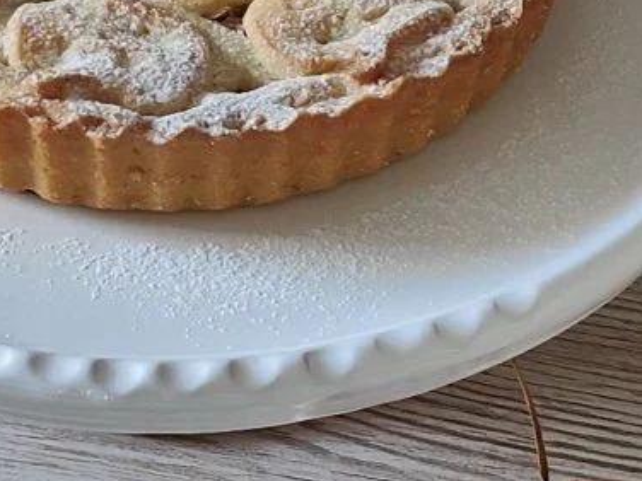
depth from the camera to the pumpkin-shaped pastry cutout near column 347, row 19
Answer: Around 85.8 centimeters
